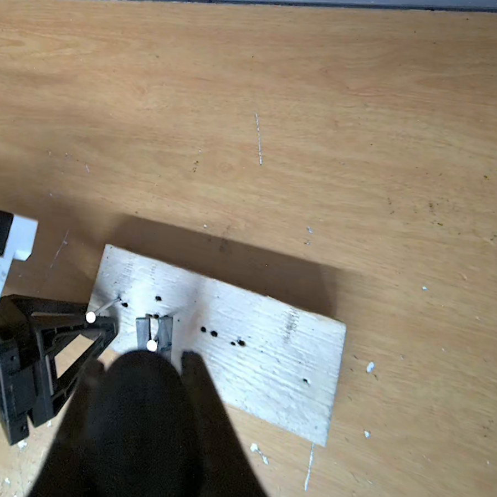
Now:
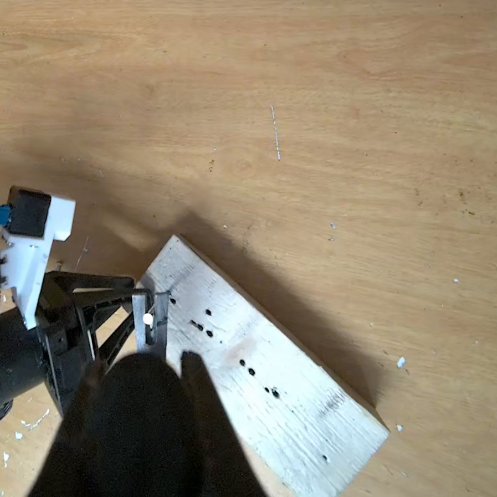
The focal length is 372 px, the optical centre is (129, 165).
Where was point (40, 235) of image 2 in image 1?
moved
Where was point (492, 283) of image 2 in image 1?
[458, 292]
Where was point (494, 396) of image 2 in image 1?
[458, 404]
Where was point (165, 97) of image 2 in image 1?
[155, 99]
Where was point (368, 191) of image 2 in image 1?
[343, 199]
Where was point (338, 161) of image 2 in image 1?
[316, 168]
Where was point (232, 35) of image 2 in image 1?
[223, 45]
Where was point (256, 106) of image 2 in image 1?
[241, 113]
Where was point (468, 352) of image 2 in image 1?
[434, 359]
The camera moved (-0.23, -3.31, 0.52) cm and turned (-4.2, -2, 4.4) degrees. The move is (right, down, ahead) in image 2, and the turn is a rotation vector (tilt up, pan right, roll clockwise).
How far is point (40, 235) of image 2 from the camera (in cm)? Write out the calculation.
Same point in image 1: it moved, so can't triangulate
Depth ≈ 25.8 cm
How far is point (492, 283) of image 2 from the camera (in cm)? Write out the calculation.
Same point in image 1: (458, 292)
Lens distortion: small, but non-square pixels can throw off triangulation
Depth ≈ 28.5 cm
